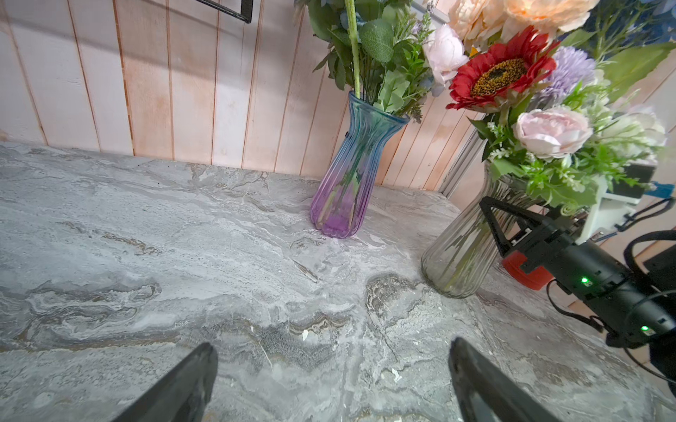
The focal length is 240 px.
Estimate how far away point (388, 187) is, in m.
0.686
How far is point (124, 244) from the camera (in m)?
0.295
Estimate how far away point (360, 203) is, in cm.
40.6
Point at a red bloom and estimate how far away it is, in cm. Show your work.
Position in the image: (500, 71)
Opposite edges: (487, 51), (518, 100)
Span in the image = sqrt((518 - 487)^2 + (100 - 51)^2) = 58 px
Actual span: about 6.0 cm
Depth = focal length * actual span / span in the image = 240 * 6.0 / 58 = 24.8 cm
